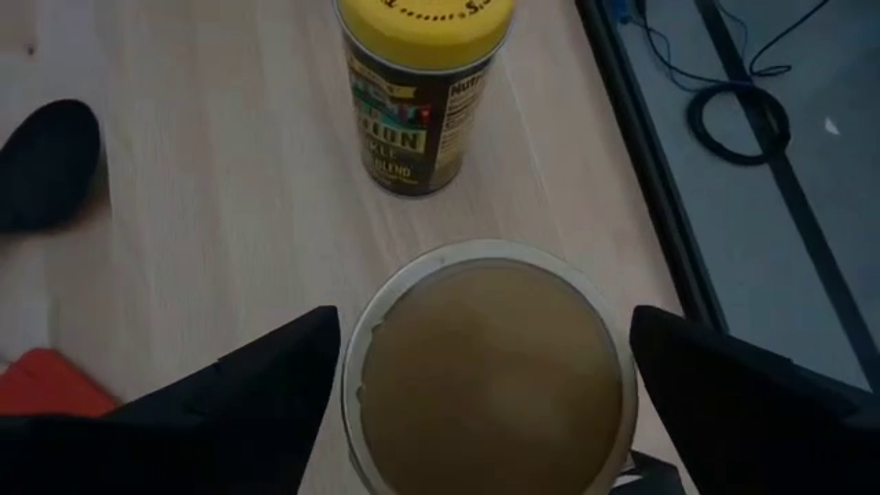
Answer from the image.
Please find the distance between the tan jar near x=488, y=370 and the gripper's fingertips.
1.5 cm
